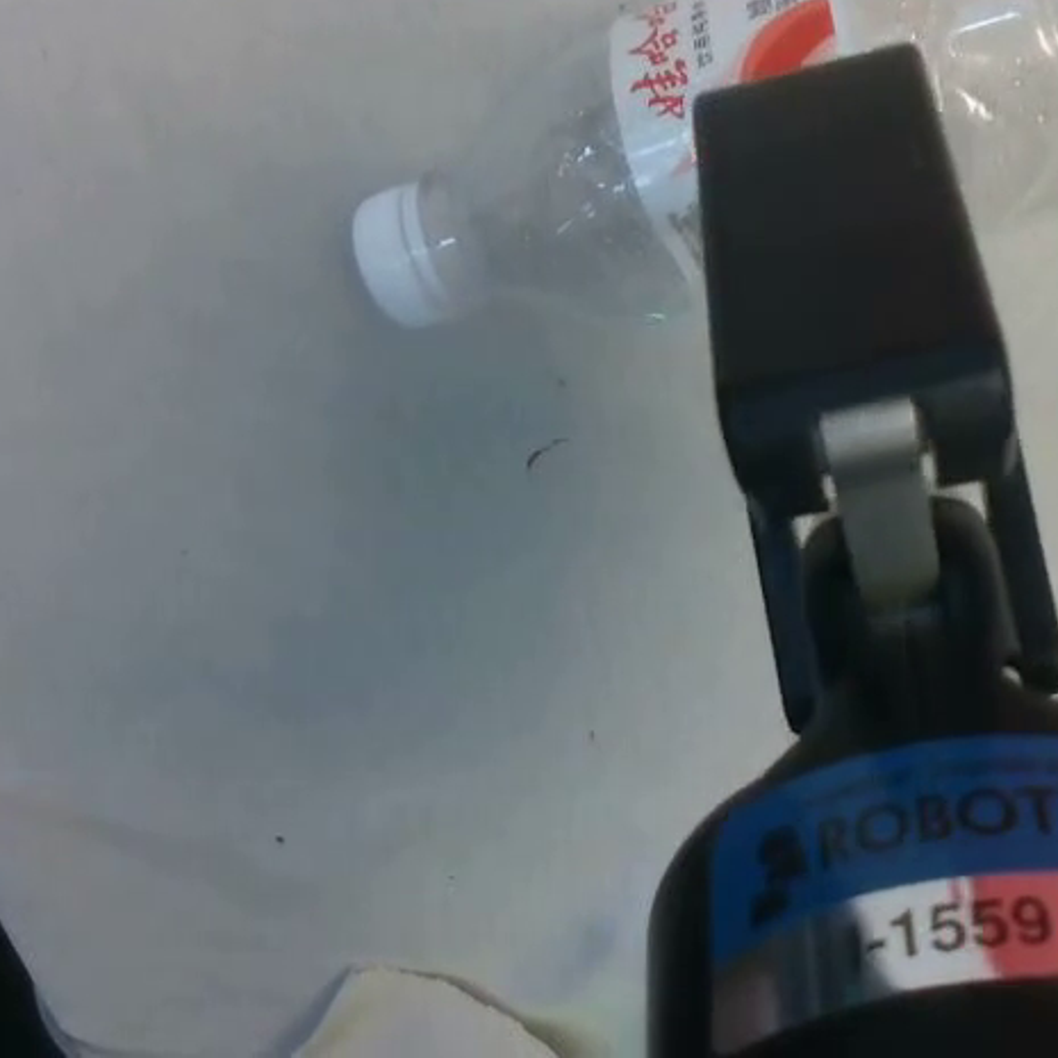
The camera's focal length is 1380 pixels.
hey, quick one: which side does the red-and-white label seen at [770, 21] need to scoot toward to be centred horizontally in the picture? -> Left
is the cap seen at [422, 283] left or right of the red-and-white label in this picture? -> Left
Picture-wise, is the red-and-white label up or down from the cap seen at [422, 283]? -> Up
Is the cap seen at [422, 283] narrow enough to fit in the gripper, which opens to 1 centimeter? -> No
